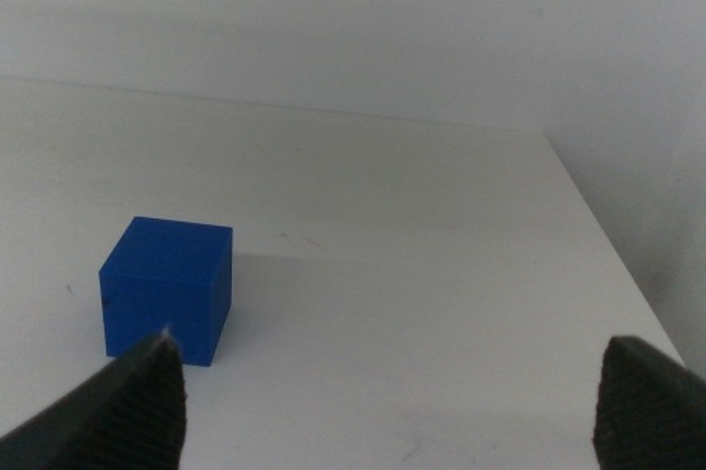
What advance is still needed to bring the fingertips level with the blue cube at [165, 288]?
18.1 centimetres from the fingertips.
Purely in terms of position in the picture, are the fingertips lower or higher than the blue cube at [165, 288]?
The fingertips are lower in the picture.
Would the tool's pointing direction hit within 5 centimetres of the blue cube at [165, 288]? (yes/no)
No
